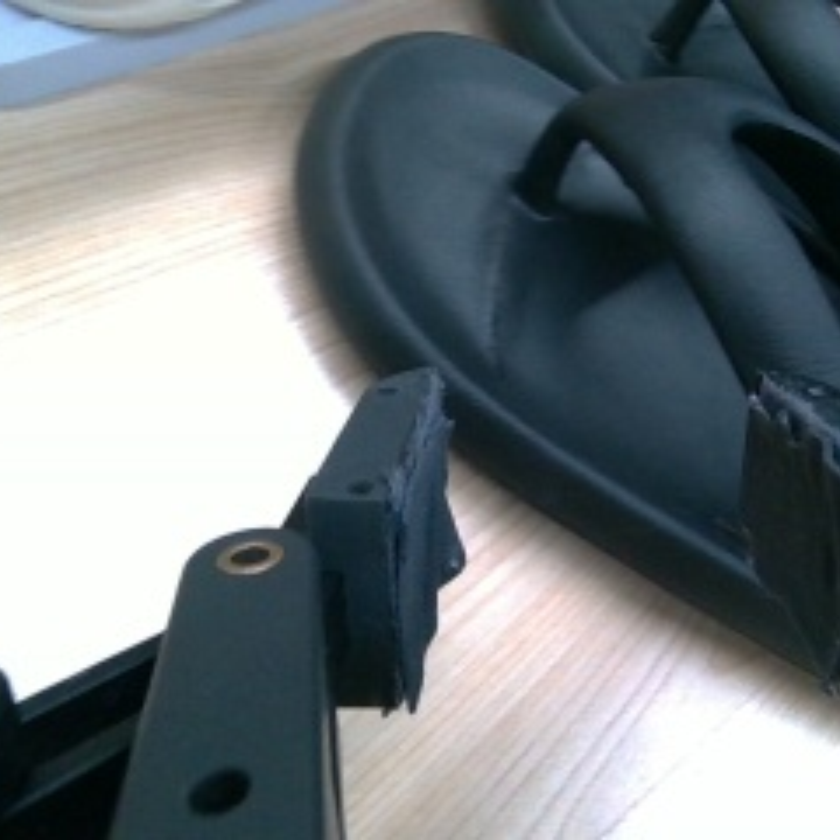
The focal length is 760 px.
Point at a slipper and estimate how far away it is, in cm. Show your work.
Pixel: (544, 264)
Edges: (580, 530), (835, 149)
Size in pixels = √((835 - 580)² + (530 - 149)²) = 458 px
Real size ≈ 10.9 cm
Depth = focal length × real size / size in pixels = 760 × 10.9 / 458 = 18.1 cm
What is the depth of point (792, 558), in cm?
9.4
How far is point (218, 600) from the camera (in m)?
0.065
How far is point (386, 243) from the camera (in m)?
0.176
